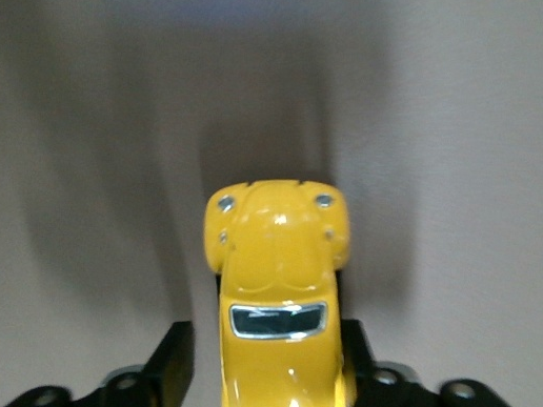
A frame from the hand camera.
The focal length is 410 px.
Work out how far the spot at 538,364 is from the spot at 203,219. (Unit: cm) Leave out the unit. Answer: 14.6
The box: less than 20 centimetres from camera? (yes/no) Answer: not in this picture
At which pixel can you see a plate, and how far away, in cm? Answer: not in frame
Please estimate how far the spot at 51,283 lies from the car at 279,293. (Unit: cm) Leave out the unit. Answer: 9.5
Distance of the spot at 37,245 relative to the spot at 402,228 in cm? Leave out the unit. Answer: 13.6
